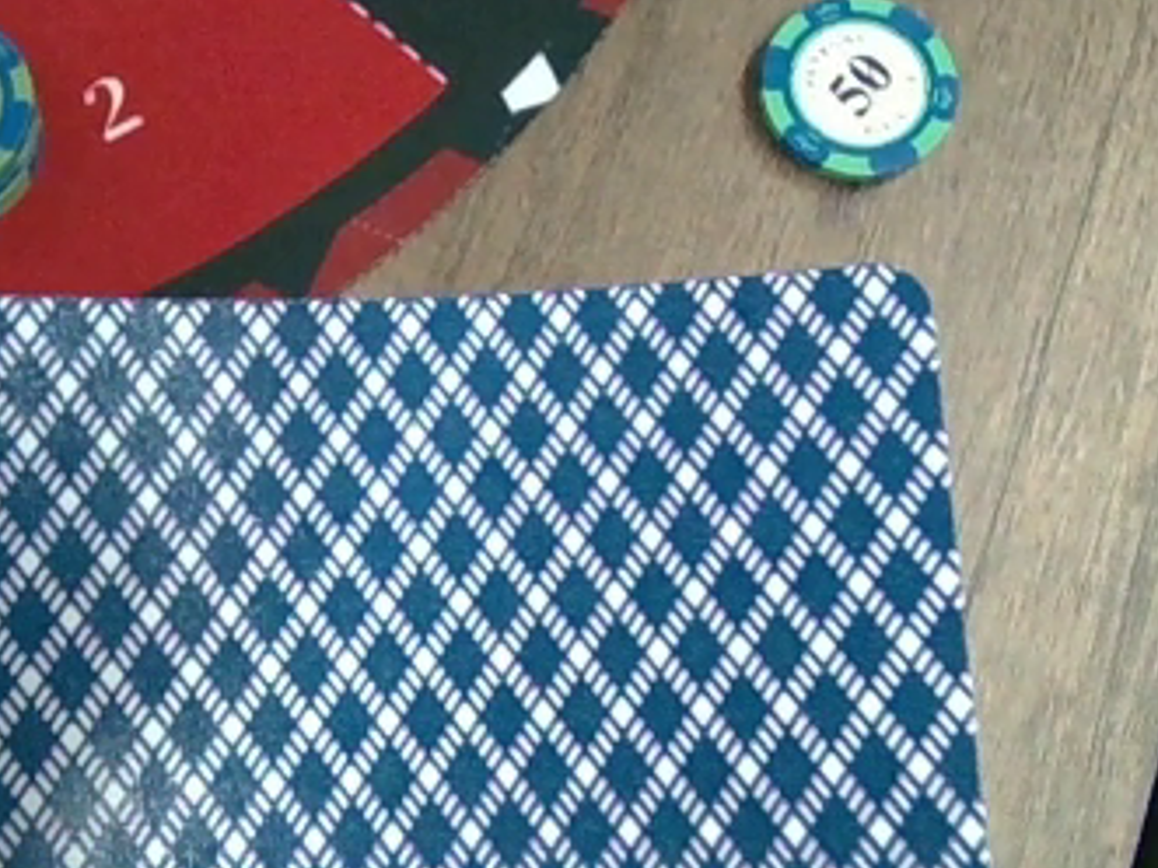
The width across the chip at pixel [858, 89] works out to 40 mm.
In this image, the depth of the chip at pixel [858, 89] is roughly 279 mm.
